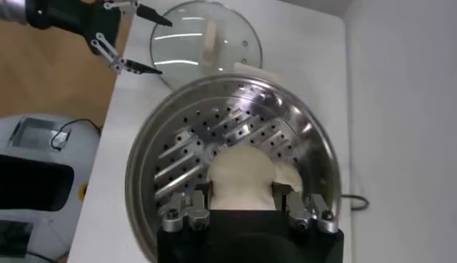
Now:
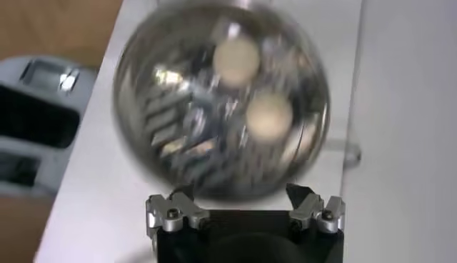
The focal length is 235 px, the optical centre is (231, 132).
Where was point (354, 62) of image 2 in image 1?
[347, 105]
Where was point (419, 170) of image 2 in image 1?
[424, 206]
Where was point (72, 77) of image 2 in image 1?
[64, 133]
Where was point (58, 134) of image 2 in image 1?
[52, 197]
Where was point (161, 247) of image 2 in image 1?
on the gripper
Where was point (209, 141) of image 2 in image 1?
hidden
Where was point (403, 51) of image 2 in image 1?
[390, 89]
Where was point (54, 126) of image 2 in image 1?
[48, 187]
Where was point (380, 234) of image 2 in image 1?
out of view
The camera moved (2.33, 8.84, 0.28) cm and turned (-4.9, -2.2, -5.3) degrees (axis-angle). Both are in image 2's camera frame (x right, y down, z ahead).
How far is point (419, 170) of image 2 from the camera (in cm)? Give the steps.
Match in image 1: (424, 206)
Lens distortion: small
Without the rotation = (424, 206) rotated by (4.9, 2.2, 5.3) degrees = (427, 204)
Disparity in y = 204 - 170 = 34 px
Pixels from centre = 204 - 132 = 72 px
Depth = (focal length × move down - pixels from centre × move ahead) / disparity = (235 × 8.84 - 72 × 0.28) / 34 = (2077.4 - 20.16) / 34 = 2057.24 / 34 = 60.5 cm
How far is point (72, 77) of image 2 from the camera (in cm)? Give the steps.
Match in image 1: (64, 133)
Lens distortion: small
Without the rotation = (64, 133) rotated by (4.9, 2.2, 5.3) degrees = (78, 98)
Disparity in y = 98 - 77 = 21 px
Pixels from centre = 98 - 132 = -34 px
Depth = (focal length × move down - pixels from centre × move ahead) / disparity = (235 × 8.84 - (-34) × 0.28) / 21 = (2077.4 - (-9.52)) / 21 = 2086.92 / 21 = 99.4 cm
